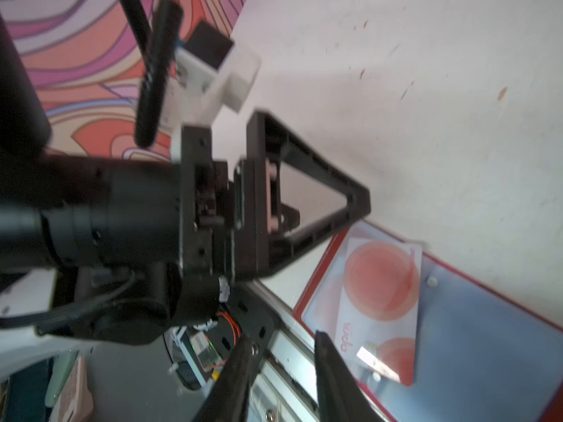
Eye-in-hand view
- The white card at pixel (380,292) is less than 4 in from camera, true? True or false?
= False
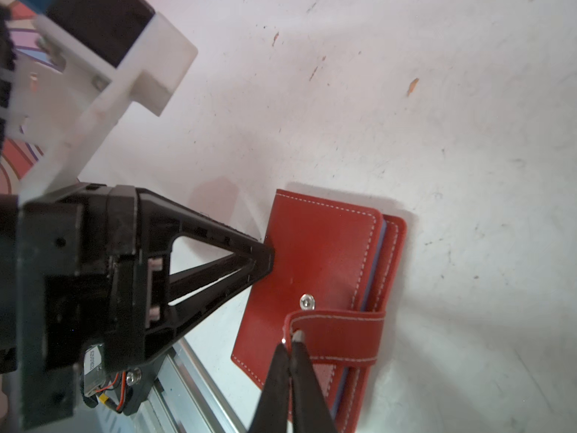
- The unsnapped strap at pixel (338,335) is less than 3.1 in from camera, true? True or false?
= False
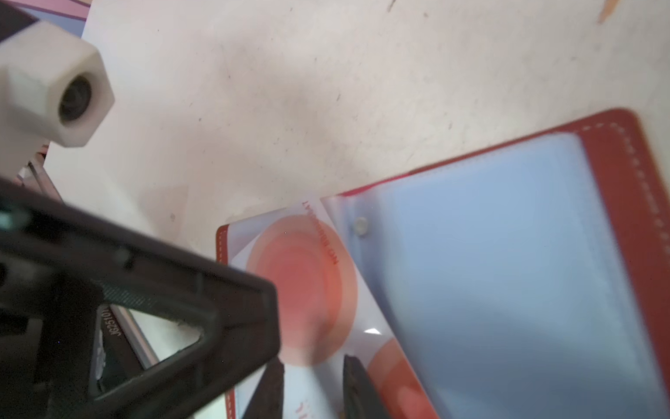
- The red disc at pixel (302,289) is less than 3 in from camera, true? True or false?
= False
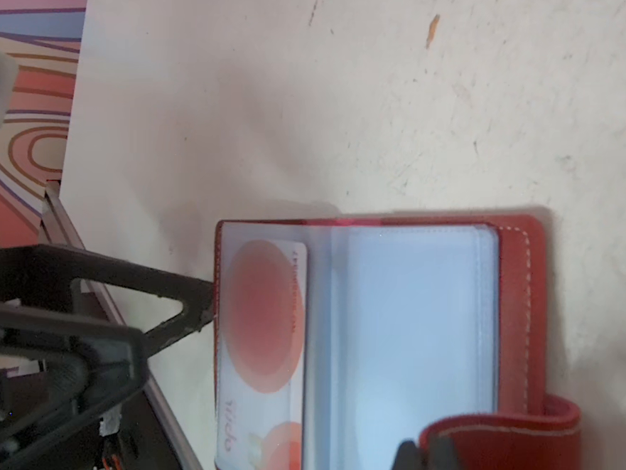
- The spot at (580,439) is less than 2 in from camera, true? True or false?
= False
